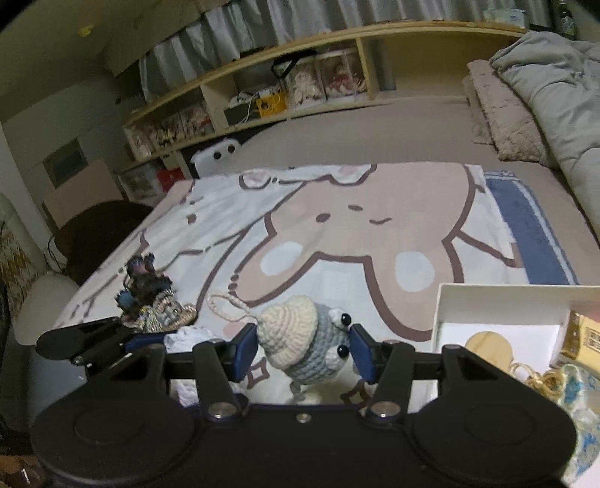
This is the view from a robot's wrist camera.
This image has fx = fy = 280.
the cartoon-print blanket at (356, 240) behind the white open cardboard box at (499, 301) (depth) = 160 mm
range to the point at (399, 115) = 751 mm
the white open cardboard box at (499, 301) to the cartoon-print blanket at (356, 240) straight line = 198 mm
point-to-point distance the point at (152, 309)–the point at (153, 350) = 251 mm
